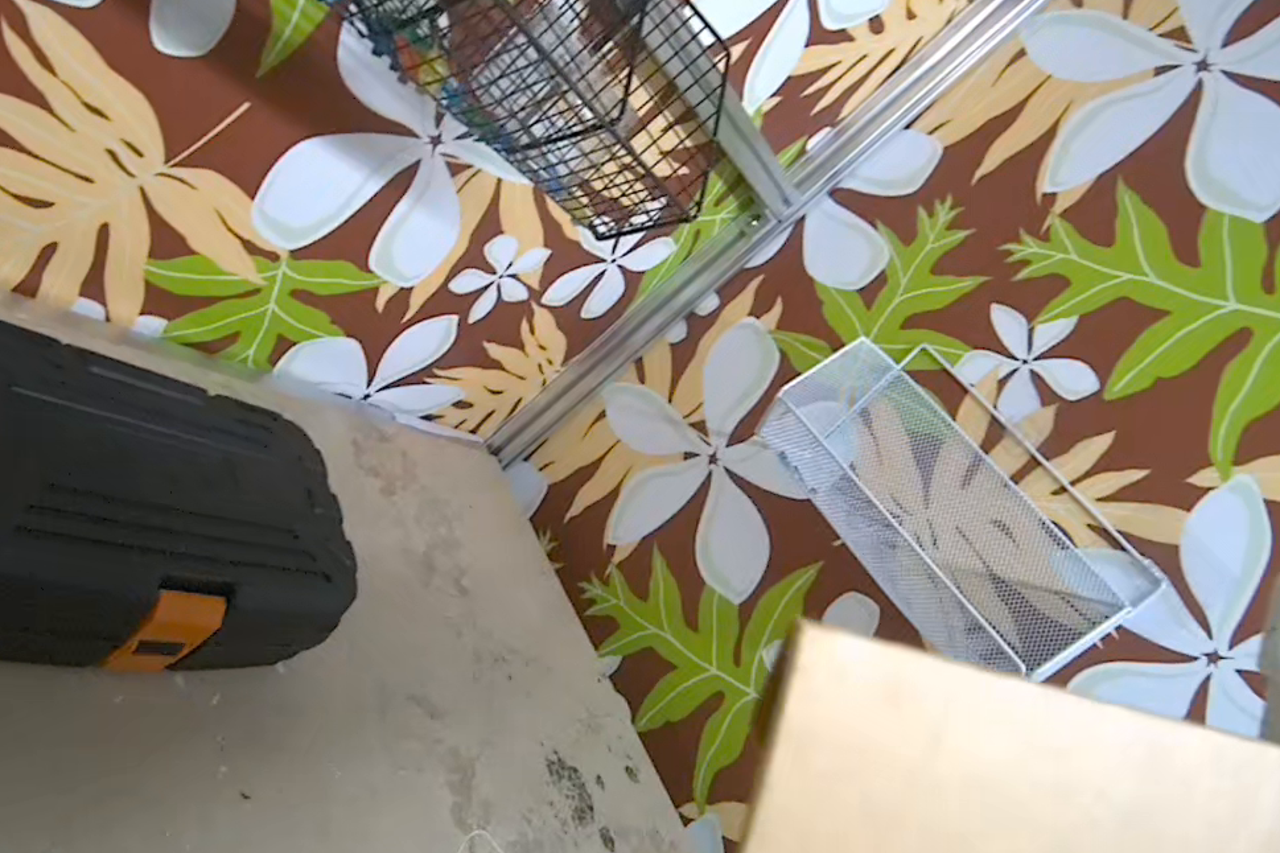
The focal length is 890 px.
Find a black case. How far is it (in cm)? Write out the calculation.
Location: (89, 499)
Opposite edges: (37, 664), (136, 366)
Apparent size = sqrt((136 - 37)^2 + (664 - 366)^2) = 314 px
Physical size ≈ 14.5 cm
Distance from the camera = focal length * physical size / apparent size = 890 * 14.5 / 314 = 41.1 cm
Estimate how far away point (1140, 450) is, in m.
0.686
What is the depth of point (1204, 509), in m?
0.658
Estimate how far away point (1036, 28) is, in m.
0.789
